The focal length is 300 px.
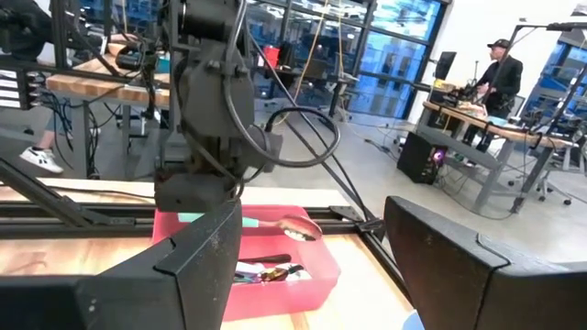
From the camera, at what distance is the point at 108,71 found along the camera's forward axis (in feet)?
4.70

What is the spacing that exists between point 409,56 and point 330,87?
5.347 ft

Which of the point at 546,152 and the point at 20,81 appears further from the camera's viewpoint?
the point at 546,152

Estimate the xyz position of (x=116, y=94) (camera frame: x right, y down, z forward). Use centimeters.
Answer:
(-78.6, -30.1, 131.9)

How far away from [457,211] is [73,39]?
3161 mm

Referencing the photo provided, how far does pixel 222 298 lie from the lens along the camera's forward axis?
0.276 feet

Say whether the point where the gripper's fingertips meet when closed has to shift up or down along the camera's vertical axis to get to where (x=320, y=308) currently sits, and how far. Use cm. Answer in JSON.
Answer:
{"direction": "down", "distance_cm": 19.6}

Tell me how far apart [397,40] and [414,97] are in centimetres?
107.1

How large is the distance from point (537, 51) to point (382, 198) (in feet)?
8.97

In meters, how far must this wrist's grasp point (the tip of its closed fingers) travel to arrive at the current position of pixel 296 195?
0.64

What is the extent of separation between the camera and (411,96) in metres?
5.49

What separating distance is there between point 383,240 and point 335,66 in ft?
14.55

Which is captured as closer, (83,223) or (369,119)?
(83,223)

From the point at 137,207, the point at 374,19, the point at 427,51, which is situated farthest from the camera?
the point at 427,51

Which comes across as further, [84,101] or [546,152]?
[546,152]

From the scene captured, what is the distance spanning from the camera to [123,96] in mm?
1329

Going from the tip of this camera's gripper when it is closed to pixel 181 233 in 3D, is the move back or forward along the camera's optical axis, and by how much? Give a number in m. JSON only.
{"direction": "back", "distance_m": 0.031}

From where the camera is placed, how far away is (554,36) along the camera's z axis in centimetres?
343.4

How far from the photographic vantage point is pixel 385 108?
5.49m

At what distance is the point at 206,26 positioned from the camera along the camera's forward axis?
0.29 m

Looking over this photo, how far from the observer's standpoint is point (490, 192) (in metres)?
2.90

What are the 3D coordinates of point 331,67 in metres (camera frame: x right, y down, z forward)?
(0.611, -1.485, 4.659)

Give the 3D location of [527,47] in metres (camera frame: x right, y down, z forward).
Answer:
(2.793, -1.366, 3.498)

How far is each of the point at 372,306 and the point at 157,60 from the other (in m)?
1.50

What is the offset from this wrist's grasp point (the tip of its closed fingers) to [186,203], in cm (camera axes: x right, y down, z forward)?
(-11.3, 2.1, 18.1)

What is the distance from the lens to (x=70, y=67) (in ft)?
4.51

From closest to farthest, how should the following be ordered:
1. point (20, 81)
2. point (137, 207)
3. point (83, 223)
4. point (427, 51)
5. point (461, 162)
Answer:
point (83, 223) → point (137, 207) → point (20, 81) → point (461, 162) → point (427, 51)
